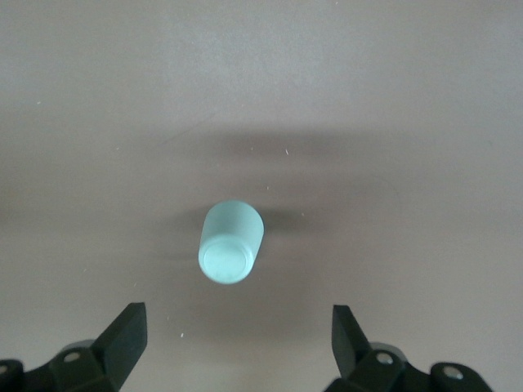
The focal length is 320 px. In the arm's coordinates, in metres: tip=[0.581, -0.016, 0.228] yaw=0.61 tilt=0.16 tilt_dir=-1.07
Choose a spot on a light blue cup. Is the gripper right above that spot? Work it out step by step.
Light blue cup: pixel (233, 224)
Spot straight below the gripper: (255, 195)
Gap right in the picture ≈ -0.023 m
Gap up in the picture ≈ -0.015 m
Picture right, in the arm's axes = (cos(yaw), sin(yaw)) = (cos(0.61), sin(0.61)) = (0.820, 0.573)
Picture up, in the arm's axes = (-sin(yaw), cos(yaw)) = (-0.573, 0.820)
Move = gap right * picture right + gap up * picture up = -0.023 * (0.820, 0.573) + (-0.015) * (-0.573, 0.820) = (-0.010, -0.025) m
Target = tip + move = (0.581, -0.016) + (-0.010, -0.025) = (0.571, -0.041) m
Length of the move = sqrt((-0.010)^2 + (-0.025)^2) = 0.027 m
Lined up (within 0.02 m)? 0.027 >= 0.02, so no
